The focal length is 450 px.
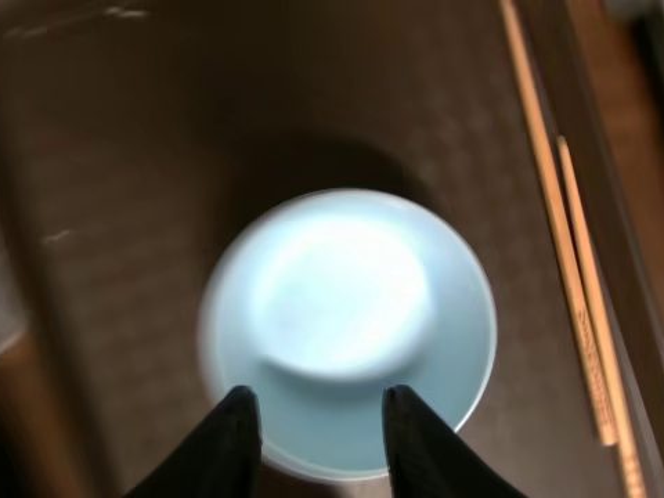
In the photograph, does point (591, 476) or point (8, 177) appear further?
point (591, 476)

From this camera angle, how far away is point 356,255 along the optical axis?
0.746 feet

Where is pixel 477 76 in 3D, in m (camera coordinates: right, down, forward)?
(0.077, -0.092, 0.241)

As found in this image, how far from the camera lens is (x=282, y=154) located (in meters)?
0.232

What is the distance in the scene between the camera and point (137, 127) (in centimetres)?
22.6

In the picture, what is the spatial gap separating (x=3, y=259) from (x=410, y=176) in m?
0.209

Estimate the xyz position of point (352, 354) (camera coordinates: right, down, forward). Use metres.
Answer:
(0.010, 0.054, 0.230)

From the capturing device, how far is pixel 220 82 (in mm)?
230

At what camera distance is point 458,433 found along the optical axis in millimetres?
240

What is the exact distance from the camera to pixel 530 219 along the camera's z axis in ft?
0.798

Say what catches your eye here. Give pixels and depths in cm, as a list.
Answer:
- light blue bowl [346, 325]: 22.9 cm

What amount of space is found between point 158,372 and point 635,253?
10.32 inches

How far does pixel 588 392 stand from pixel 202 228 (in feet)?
0.731

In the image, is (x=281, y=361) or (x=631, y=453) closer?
(x=281, y=361)

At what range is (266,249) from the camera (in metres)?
0.215

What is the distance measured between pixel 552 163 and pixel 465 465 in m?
0.220

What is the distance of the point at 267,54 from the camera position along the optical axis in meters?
0.231
